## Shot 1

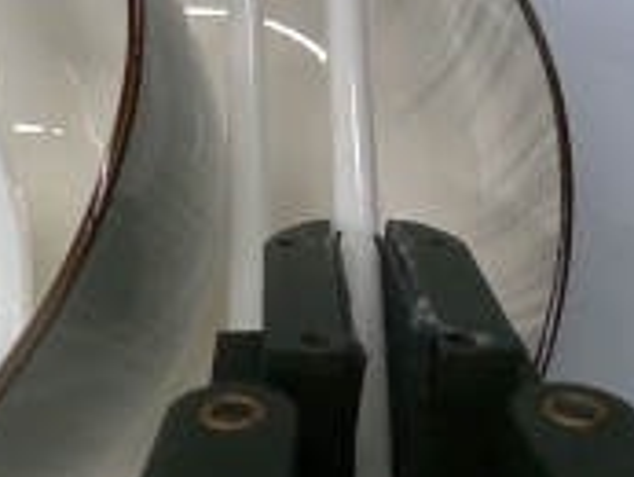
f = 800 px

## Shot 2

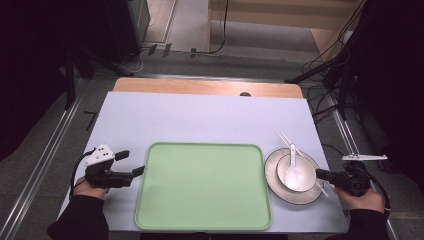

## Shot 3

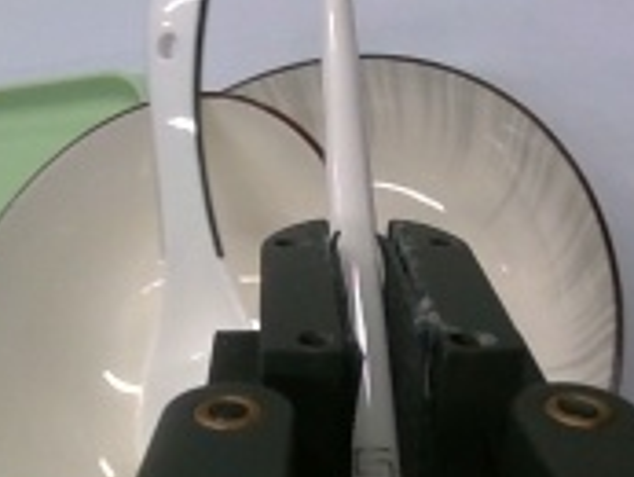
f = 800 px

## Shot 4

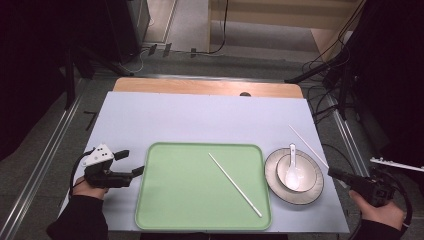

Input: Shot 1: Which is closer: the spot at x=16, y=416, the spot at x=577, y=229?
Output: The spot at x=16, y=416 is closest.
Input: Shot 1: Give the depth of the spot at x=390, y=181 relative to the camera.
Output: I'd estimate 5.8 in.
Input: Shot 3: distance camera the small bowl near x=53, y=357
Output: Approximately 8.3 in.
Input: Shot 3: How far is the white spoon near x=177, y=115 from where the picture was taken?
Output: It's roughly 7.5 in from the lens.
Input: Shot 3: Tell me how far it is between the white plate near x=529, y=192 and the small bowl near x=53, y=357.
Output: Roughly 5.2 in.
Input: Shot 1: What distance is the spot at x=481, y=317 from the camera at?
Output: Looks like 3.4 in.
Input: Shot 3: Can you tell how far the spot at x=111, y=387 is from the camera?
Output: Depth: 8.5 in.
